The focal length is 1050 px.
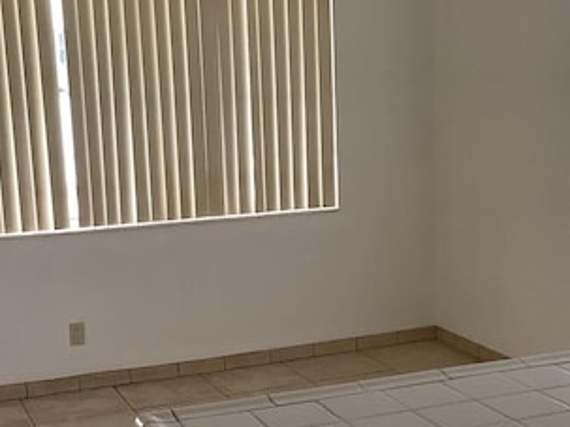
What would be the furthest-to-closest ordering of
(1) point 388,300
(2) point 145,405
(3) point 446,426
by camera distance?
(1) point 388,300, (2) point 145,405, (3) point 446,426

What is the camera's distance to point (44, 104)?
4938 mm

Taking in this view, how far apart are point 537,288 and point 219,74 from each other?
6.15 feet

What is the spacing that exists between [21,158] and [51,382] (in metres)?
1.09

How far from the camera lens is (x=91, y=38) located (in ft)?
16.4

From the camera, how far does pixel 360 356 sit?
561 centimetres

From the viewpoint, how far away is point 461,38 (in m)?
5.40

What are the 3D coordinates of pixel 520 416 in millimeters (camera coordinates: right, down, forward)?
(353, 304, 1550)

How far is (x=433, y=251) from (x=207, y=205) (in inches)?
53.0

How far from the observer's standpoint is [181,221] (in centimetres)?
527

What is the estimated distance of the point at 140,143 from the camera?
202 inches

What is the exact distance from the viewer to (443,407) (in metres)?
1.62

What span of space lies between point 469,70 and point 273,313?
1605mm

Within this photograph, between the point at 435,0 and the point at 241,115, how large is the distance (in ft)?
4.02

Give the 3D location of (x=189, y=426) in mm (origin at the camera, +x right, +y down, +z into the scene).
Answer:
(-147, 325, 1592)

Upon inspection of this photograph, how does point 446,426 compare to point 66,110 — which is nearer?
point 446,426

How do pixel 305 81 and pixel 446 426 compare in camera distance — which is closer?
pixel 446 426

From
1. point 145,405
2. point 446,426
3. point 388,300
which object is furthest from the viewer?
point 388,300

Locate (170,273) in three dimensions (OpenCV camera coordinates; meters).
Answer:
(-0.58, 0.30, 5.28)

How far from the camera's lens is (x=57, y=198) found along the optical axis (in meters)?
5.01

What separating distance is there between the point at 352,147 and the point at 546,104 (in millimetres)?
1153

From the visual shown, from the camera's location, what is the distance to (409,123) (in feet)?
18.6

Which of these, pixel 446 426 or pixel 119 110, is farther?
pixel 119 110
